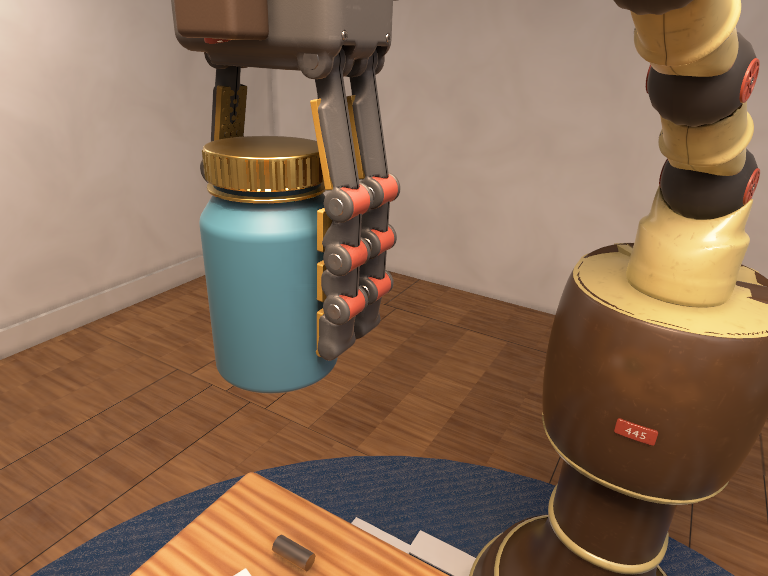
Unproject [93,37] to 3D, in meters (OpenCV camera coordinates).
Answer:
(-1.340, -1.155, 2.441)

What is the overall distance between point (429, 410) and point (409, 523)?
58.8 cm

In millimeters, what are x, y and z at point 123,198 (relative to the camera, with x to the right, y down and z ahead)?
(-1363, -468, 2769)

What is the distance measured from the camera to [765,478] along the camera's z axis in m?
1.91

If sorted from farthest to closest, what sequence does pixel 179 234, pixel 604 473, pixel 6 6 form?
pixel 179 234 > pixel 6 6 > pixel 604 473

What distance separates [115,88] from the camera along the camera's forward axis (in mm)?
2589

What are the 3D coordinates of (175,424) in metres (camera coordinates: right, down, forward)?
(-0.809, 0.530, 2.053)

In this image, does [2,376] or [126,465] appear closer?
[126,465]

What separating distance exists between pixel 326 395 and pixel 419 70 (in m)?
1.86

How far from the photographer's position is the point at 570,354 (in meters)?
0.90

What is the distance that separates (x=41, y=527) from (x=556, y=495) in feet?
4.95

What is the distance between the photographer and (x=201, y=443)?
1.96 meters

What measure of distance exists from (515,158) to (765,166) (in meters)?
1.11

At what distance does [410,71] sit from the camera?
9.763 ft

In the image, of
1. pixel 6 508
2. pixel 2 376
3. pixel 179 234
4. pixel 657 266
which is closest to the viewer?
pixel 657 266

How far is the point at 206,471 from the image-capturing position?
1838mm

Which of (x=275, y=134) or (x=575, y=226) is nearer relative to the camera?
(x=575, y=226)

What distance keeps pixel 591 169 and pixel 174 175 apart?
226.3 cm

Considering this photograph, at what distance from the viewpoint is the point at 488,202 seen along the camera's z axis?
3.01 metres

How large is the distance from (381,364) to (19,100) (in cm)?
193.6

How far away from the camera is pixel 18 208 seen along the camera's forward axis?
7.685 ft

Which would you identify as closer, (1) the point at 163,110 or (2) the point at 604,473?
(2) the point at 604,473

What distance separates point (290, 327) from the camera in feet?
0.84
